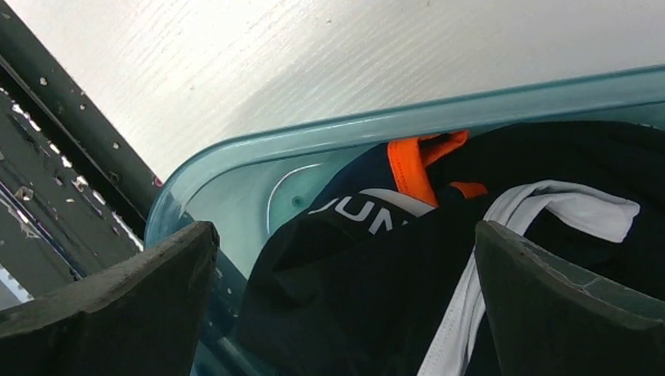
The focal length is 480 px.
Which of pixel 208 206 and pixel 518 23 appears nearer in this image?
pixel 518 23

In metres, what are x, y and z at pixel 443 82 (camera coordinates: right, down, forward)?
(0.066, -0.063, 0.282)

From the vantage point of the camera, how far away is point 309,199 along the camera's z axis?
0.322m

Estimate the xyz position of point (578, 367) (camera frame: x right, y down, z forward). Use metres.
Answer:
(0.043, 0.031, 0.083)

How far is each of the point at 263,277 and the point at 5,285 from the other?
0.933 ft

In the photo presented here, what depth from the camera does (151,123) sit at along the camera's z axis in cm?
33.0

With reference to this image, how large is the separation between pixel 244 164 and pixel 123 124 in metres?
0.145

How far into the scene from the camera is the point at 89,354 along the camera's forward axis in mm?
80

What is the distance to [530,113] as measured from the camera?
0.639ft

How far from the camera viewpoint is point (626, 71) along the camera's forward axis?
0.600 feet

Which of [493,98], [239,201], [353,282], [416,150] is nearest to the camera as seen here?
[493,98]

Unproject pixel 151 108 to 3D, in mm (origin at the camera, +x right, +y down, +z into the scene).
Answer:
(-122, -53, 326)

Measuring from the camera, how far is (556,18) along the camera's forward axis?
25.8 cm

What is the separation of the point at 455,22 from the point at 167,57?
0.596 ft

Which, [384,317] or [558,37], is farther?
[558,37]

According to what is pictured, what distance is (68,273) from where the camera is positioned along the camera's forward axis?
37.5cm

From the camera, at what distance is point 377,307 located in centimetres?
22.0

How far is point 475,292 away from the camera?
213mm

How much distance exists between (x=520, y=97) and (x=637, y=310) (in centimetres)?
13.2

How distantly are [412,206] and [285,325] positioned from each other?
86 millimetres

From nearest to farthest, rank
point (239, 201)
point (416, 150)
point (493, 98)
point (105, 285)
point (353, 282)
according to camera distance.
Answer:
point (105, 285)
point (493, 98)
point (353, 282)
point (416, 150)
point (239, 201)

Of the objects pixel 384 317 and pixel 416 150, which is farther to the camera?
pixel 416 150

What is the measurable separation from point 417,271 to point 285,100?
142 millimetres
